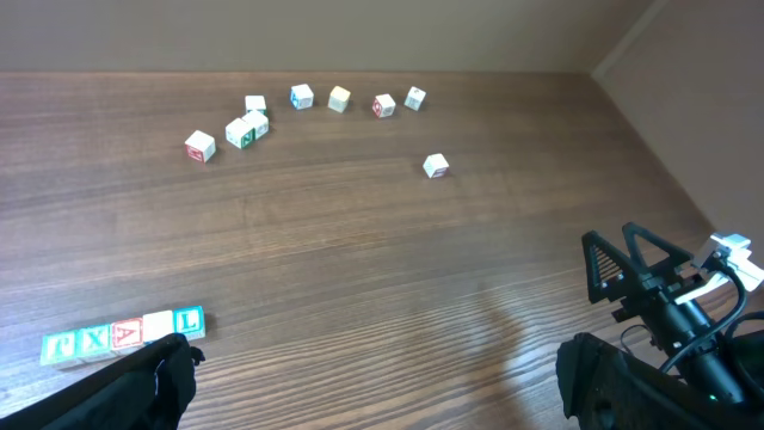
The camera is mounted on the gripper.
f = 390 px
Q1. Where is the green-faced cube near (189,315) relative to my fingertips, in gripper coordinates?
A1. 223 millimeters to the left; 227 millimeters down; 278 millimeters forward

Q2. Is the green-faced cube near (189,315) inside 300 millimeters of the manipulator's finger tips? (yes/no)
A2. no

